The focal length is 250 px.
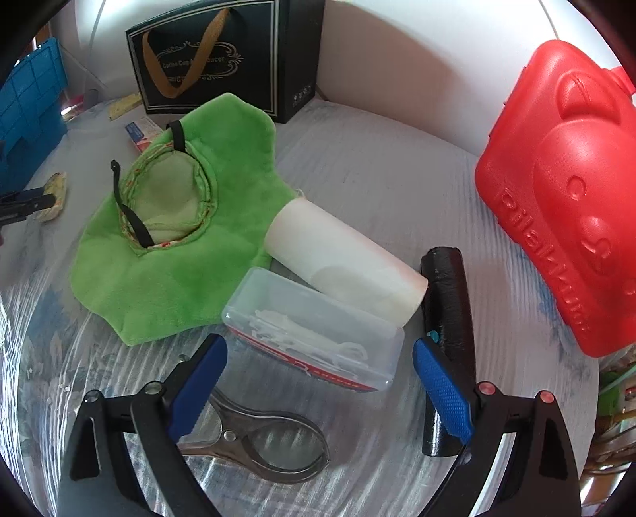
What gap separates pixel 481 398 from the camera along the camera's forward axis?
0.061 metres

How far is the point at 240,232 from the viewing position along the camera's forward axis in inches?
6.93

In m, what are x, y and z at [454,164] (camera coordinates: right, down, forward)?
(0.179, -0.139, 0.265)

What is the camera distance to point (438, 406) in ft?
0.258

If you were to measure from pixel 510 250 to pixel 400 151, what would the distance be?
0.573ft

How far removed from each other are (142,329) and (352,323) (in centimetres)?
13.5

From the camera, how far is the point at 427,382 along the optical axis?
0.302 ft

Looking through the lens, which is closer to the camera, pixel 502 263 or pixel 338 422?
pixel 338 422

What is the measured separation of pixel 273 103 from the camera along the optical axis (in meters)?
0.241

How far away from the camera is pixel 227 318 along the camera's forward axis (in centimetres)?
9.9

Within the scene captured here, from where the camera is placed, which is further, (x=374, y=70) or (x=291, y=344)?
(x=374, y=70)

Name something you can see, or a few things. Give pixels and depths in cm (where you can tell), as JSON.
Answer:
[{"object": "black cylinder", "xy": [447, 326], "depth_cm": 14.1}, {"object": "steel clamp", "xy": [262, 442], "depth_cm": 12.2}, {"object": "whole red plastic case", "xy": [565, 199]}, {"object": "white paper roll", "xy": [342, 267], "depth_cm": 13.9}]

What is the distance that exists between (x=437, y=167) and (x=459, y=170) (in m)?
0.040

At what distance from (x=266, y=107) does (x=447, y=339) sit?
0.304 m

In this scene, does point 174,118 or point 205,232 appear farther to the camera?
point 174,118

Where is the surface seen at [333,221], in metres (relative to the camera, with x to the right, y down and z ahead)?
(0.009, -0.029, 0.147)

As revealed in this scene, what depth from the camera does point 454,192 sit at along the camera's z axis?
237 millimetres

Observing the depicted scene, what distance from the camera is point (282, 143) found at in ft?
0.799
